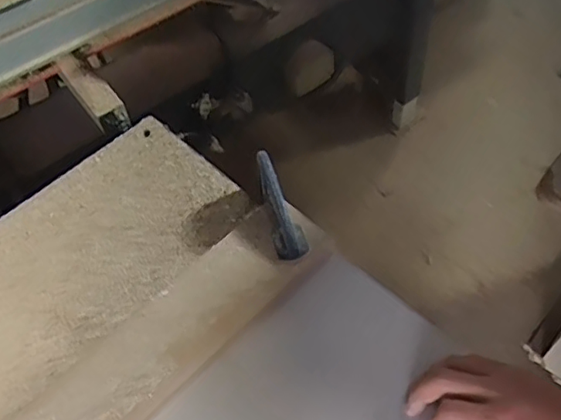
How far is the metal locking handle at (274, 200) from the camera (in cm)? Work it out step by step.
Opposite edges: (256, 152), (299, 258)
Actual span ≈ 12.1 cm
Span in the image = sqrt((299 - 256)^2 + (258 - 152)^2) = 114 px
Focal length ≈ 590 px
Depth = focal length * actual span / span in the image = 590 * 12.1 / 114 = 62.6 cm
